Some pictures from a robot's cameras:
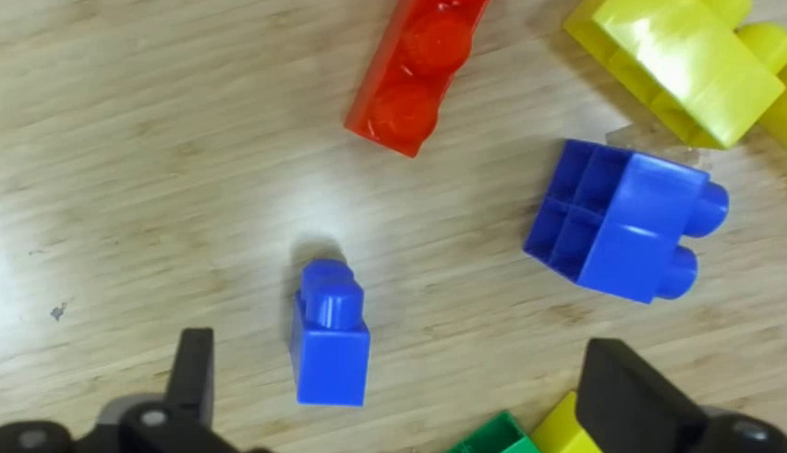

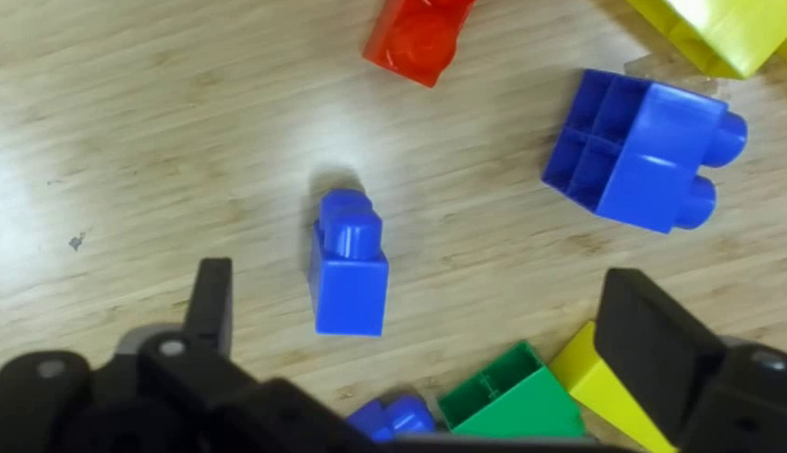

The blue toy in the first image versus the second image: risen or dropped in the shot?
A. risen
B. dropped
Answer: B
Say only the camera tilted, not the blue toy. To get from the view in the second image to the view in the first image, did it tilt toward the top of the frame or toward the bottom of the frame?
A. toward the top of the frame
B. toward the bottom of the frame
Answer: A
